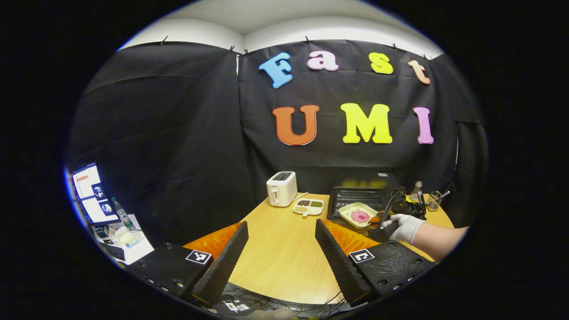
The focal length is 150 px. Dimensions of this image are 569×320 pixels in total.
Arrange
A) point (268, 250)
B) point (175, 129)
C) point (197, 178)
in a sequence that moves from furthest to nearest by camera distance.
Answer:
point (197, 178)
point (175, 129)
point (268, 250)

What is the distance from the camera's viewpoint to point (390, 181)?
0.484 meters

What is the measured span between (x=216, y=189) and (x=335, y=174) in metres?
0.737

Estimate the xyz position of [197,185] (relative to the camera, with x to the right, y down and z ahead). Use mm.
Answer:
(-475, 139, 674)

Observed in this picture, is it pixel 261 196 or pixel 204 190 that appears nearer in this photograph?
pixel 204 190

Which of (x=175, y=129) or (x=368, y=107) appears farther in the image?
(x=368, y=107)

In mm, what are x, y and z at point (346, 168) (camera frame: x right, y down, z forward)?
(383, 37, 811)

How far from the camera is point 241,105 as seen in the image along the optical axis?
88.8 centimetres

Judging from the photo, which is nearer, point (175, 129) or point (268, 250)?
point (268, 250)

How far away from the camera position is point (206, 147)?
71.1 centimetres

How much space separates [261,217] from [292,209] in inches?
6.51

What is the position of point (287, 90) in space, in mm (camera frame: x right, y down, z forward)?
(26, -559, 837)

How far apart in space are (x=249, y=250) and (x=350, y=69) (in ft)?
4.159

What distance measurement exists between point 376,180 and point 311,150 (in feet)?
1.525

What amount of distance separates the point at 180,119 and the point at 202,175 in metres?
0.370

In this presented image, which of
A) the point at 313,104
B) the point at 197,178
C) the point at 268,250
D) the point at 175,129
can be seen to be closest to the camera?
the point at 268,250

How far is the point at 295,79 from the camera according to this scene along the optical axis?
0.806 metres

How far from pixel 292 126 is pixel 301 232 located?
69.8 centimetres

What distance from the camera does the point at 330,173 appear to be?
84.9cm

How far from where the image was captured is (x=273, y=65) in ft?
2.657

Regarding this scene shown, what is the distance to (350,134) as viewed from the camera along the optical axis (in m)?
0.790

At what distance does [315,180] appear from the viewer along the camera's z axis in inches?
34.93

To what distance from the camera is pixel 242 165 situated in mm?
929
